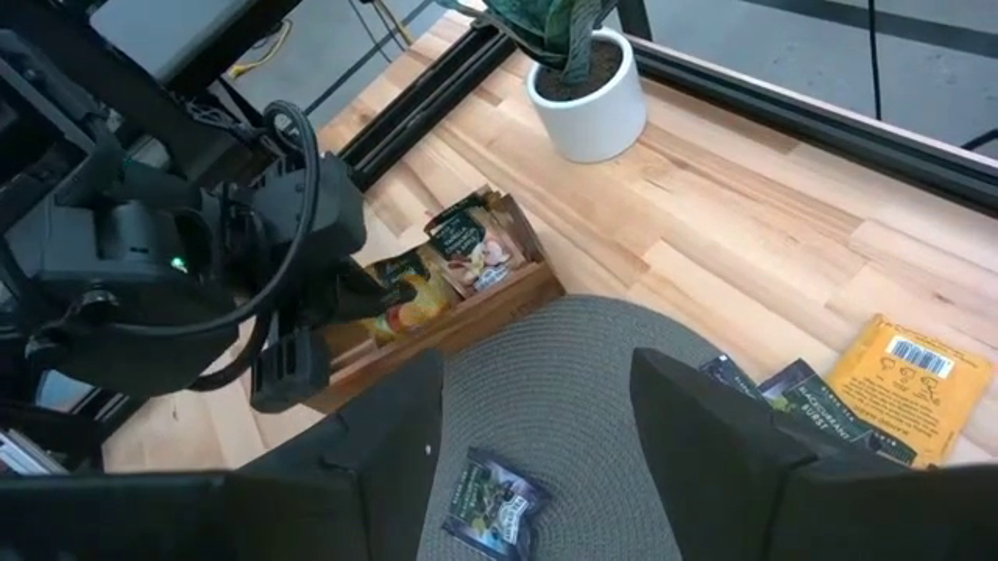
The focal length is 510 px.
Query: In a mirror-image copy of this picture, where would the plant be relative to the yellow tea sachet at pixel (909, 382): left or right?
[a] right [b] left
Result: a
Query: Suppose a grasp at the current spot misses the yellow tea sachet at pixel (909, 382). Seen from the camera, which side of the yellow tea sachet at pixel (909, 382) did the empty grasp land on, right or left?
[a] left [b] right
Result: a
